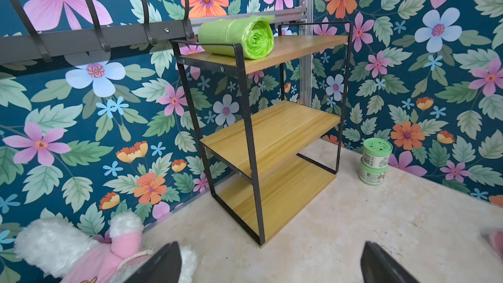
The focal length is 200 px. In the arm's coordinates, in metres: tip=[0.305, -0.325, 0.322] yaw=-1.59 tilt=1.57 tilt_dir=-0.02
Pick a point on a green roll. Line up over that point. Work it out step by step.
Green roll: at (248, 31)
Going straight down, the gripper lands: below the picture
Error right in the picture ≈ -0.028 m
Error up in the picture ≈ 0.237 m
Picture right, in the arm's axes = (cos(yaw), sin(yaw)) = (cos(-1.59), sin(-1.59)) = (-0.019, -1.000)
Picture up, in the arm's axes = (-sin(yaw), cos(yaw)) = (1.000, -0.019)
Move = error right × picture right + error up × picture up = -0.028 × (-0.019, -1.000) + 0.237 × (1.000, -0.019) = (0.238, 0.023) m
New position = tip + move = (0.305, -0.325) + (0.238, 0.023) = (0.543, -0.302) m
Distance to move = √(0.238² + 0.023²) = 0.239 m
Lined up before moving (within 0.02 m)? 0.239 ≥ 0.02, so no
